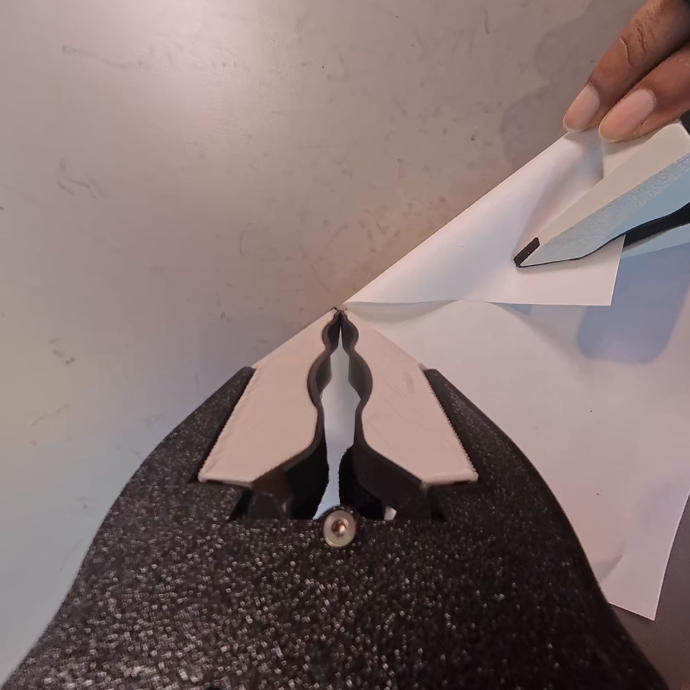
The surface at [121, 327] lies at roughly 154 millimeters from the camera.
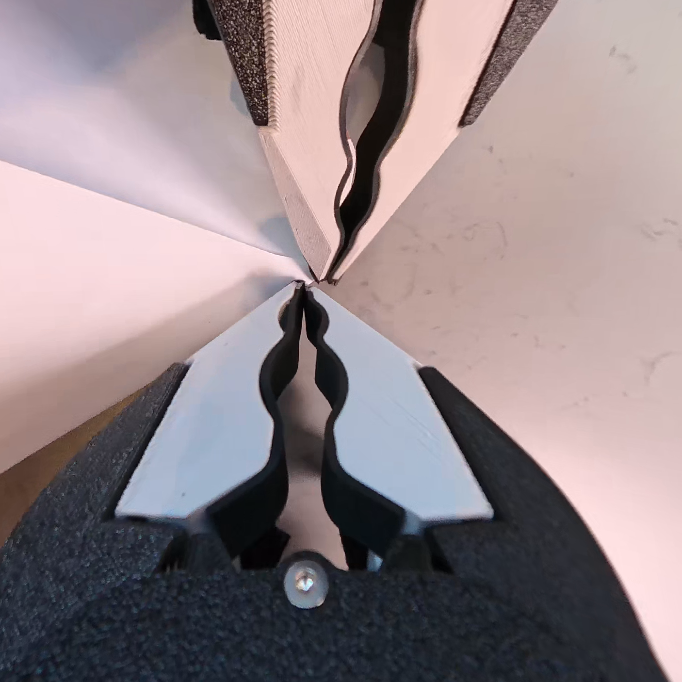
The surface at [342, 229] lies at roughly 127 millimeters from the camera.
